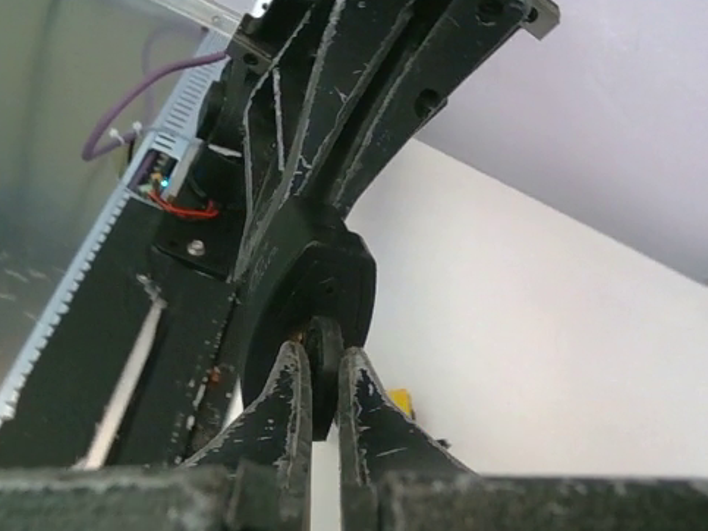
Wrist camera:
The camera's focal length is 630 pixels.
- closer: the spot at pixel x=276, y=214 or the spot at pixel x=59, y=135: spot at pixel x=276, y=214
- distant one of the spot at pixel x=98, y=185, the spot at pixel x=474, y=524: spot at pixel x=98, y=185
- the spot at pixel x=364, y=250 camera depth (centimeters): 16.2
